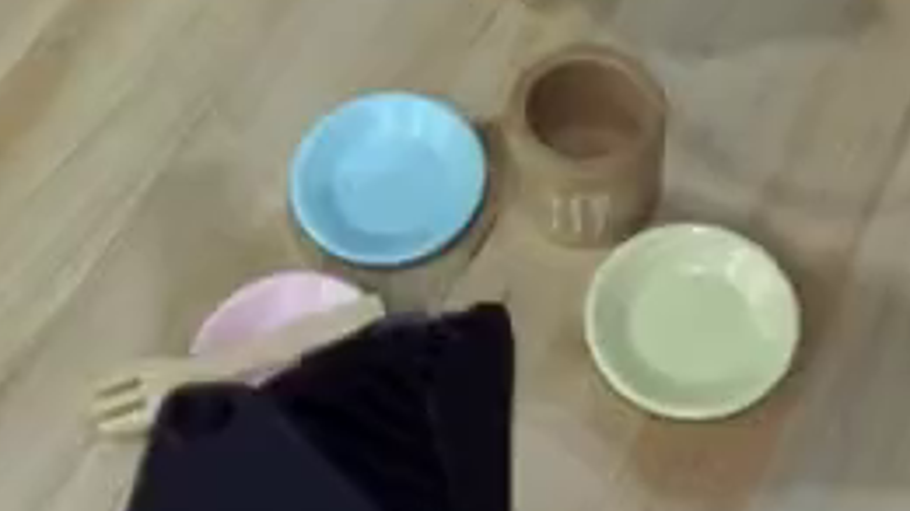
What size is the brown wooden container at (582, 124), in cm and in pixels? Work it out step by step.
Real size ≈ 7.7 cm
Edges: (584, 47), (584, 246)
Apparent size = 246 - 47 = 199 px
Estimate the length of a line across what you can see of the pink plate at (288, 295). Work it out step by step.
Real size ≈ 5.5 cm
Edges: (201, 331), (334, 278)
Apparent size = sqrt((334 - 201)^2 + (331 - 278)^2) = 143 px
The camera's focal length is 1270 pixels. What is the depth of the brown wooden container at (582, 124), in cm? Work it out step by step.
Depth = focal length * real size / apparent size = 1270 * 7.7 / 199 = 49.1 cm
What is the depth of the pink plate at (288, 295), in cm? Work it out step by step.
Depth = focal length * real size / apparent size = 1270 * 5.5 / 143 = 48.8 cm
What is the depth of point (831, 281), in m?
0.494
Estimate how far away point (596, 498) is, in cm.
46.1
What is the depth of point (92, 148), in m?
0.542
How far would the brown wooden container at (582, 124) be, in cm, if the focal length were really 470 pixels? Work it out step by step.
Depth = focal length * real size / apparent size = 470 * 7.7 / 199 = 18.2 cm
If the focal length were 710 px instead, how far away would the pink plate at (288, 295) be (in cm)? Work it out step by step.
Depth = focal length * real size / apparent size = 710 * 5.5 / 143 = 27.3 cm
